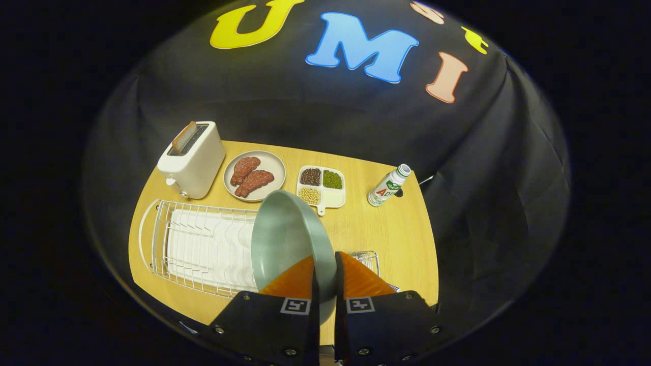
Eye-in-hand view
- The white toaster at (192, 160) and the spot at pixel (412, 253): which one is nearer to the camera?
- the white toaster at (192, 160)
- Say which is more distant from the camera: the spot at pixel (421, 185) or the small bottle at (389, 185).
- the spot at pixel (421, 185)
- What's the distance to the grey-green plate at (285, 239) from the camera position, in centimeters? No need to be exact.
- 21 centimeters
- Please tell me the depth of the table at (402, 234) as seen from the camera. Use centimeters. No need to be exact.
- 52 centimeters
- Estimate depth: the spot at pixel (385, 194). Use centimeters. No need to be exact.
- 49 centimeters
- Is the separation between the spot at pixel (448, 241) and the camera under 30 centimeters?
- no
